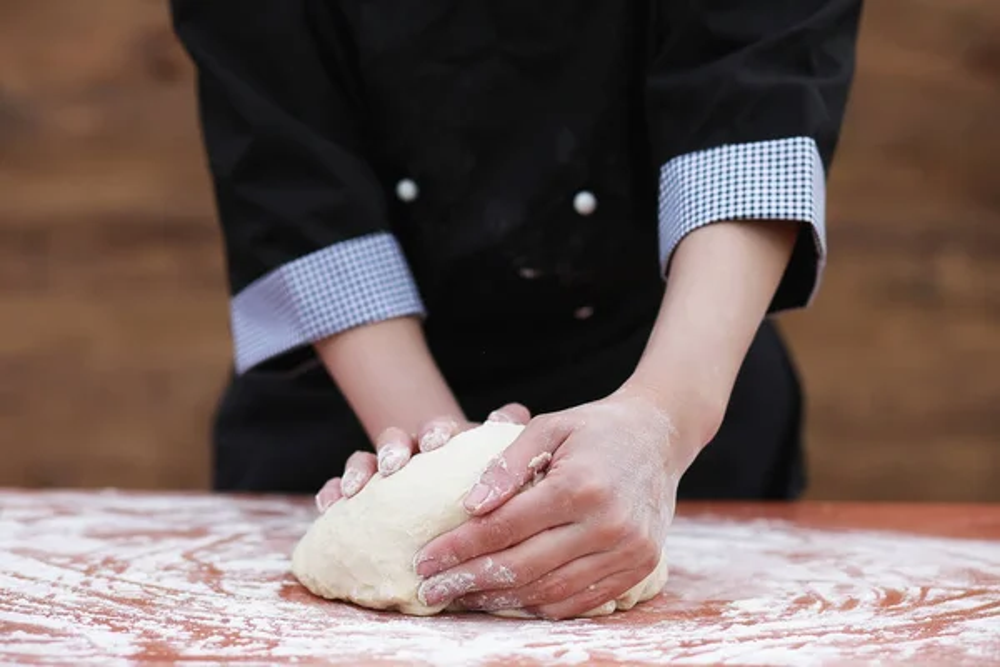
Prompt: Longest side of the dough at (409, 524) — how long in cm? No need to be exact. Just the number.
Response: 23

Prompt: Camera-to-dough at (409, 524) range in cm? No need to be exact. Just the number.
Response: 116

